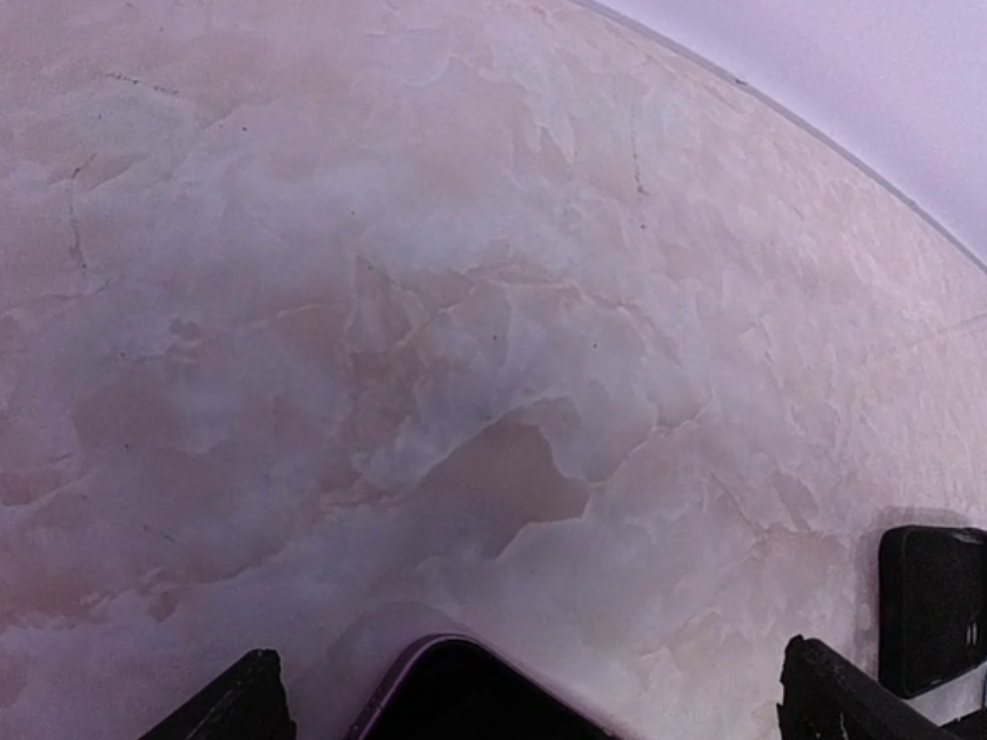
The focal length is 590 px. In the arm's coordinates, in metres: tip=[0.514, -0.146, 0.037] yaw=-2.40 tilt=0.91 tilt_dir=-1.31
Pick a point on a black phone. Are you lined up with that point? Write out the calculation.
Black phone: at (455, 719)
Where the gripper would land if lowered straight down: (469, 668)
Error right in the picture ≈ -0.004 m
Error up in the picture ≈ -0.011 m
Picture right, in the arm's axes = (cos(yaw), sin(yaw)) = (cos(-2.40), sin(-2.40)) = (-0.737, -0.675)
Picture up, in the arm's axes = (-sin(yaw), cos(yaw)) = (0.675, -0.737)
Move = error right × picture right + error up × picture up = -0.004 × (-0.737, -0.675) + (-0.011) × (0.675, -0.737) = (-0.004, 0.011) m
New position = tip + move = (0.514, -0.146) + (-0.004, 0.011) = (0.510, -0.135) m
Distance to move = √((-0.004)² + 0.011²) = 0.012 m
Lined up (within 0.02 m)? 0.012 < 0.02, so yes
